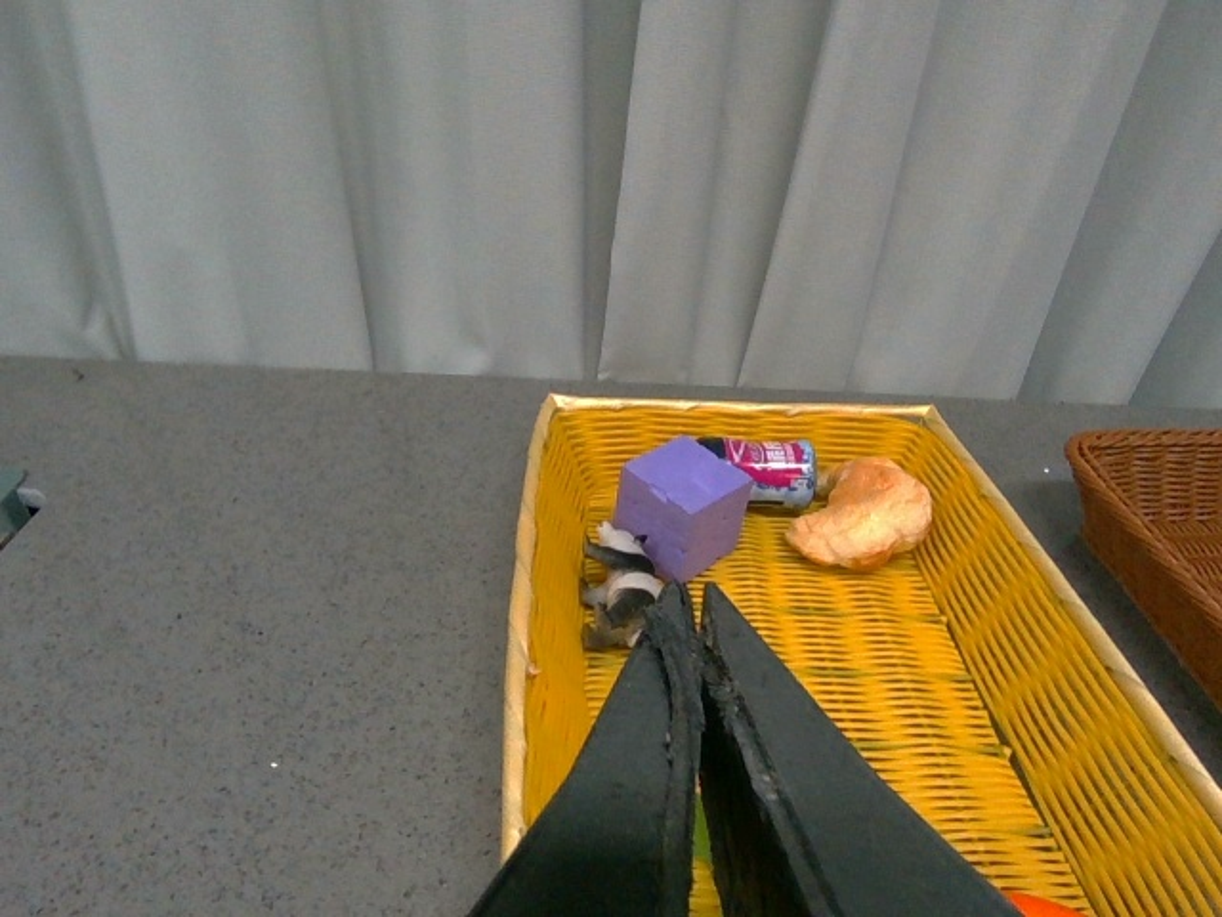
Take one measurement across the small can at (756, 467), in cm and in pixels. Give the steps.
Real span ≈ 3.9 cm
Opposite edges: (755, 502), (757, 443)
Span in pixels = sqrt((757 - 755)^2 + (502 - 443)^2) = 59 px
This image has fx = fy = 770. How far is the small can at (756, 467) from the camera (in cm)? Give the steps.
Depth = focal length * real span / span in pixels = 770 * 3.9 / 59 = 50.9 cm
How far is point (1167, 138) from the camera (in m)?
0.589
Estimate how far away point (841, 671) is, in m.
0.419
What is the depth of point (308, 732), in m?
0.374
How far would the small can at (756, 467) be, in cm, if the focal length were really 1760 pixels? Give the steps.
Depth = focal length * real span / span in pixels = 1760 * 3.9 / 59 = 116.3 cm
